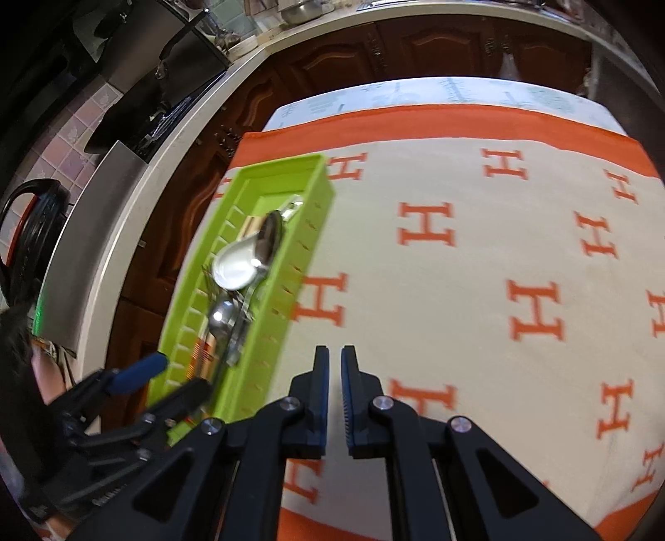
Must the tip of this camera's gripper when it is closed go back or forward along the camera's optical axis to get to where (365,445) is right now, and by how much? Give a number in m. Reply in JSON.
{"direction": "back", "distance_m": 0.062}

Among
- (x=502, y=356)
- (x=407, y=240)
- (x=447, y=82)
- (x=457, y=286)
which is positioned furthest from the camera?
(x=447, y=82)

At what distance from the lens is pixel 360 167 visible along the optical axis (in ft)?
0.827

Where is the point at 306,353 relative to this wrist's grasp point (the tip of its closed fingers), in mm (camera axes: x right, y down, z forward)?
(-23, 16, 68)

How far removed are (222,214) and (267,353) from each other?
0.525 feet

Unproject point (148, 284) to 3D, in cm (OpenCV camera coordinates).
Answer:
(-30.0, -0.4, 33.5)

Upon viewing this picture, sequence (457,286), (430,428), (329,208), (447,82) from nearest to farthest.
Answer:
1. (430,428)
2. (457,286)
3. (329,208)
4. (447,82)

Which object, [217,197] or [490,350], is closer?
[490,350]

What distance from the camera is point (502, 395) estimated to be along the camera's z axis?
0.433 feet

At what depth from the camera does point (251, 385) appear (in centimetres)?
17.4

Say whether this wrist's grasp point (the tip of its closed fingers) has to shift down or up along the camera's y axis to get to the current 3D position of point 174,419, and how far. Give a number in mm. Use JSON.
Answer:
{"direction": "down", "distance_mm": 38}

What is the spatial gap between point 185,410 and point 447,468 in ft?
0.445

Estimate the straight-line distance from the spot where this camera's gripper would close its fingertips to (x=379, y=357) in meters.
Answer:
0.058

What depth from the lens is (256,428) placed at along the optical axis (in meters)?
0.066

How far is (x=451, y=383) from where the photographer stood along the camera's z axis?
0.490 ft

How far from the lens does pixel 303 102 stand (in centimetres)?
38.8

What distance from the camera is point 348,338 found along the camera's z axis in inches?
7.48

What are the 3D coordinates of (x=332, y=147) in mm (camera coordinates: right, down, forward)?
(-1, -171, 282)

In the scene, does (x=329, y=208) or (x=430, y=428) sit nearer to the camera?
(x=430, y=428)

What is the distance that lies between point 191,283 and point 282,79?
0.794m

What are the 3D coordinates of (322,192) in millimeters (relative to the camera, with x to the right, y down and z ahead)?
(-10, -86, 223)

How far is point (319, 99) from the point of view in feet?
1.210

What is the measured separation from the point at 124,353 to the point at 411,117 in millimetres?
526

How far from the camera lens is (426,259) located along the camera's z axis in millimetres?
189

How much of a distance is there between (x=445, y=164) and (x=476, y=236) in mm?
88

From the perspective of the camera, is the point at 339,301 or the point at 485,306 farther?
the point at 339,301

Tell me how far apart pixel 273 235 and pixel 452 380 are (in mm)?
189
